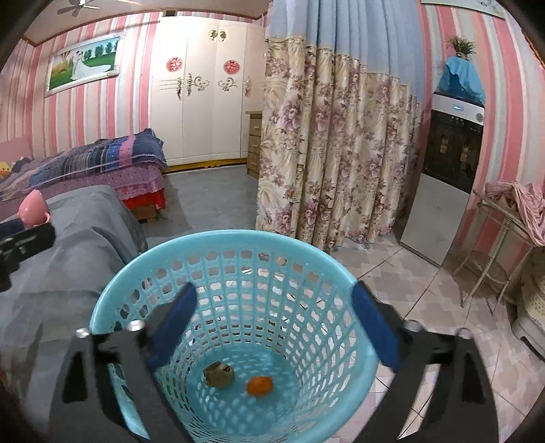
Operator: So how far away from us is the spot at pixel [227, 127] in this picture in millimetres? Tell me briefly.
Robot: About 2511 mm from the camera.
Operator: So how far away from us is the spot at pixel [357, 124] in this picture in millimetres? Tell me briefly.
Robot: About 760 mm from the camera.
Operator: So how far away from us is the spot at pixel [341, 163] in this picture in millimetres? Tell me briefly.
Robot: About 825 mm from the camera.
Operator: So how far away from us is the spot at pixel [200, 336] in this picture in millimetres? Tell me briefly.
Robot: About 287 mm from the camera.
Operator: So how far away from us is the spot at pixel [392, 198] in this picture in millimetres? Tell me briefly.
Robot: About 1020 mm from the camera.
Operator: So how far away from us is the spot at pixel [327, 104] in this picture in millimetres? Tell me briefly.
Robot: About 660 mm from the camera.
Operator: The spot at pixel [149, 304] is how far from the camera in millimetres? Tell me briefly.
Robot: The spot at pixel [149, 304] sits about 198 mm away.
Operator: I need the actual distance from the spot at pixel [327, 104] to the spot at pixel [392, 198], not the on-screen one. Answer in millimetres. Tell me briefly.
Robot: Best guess: 653 mm.
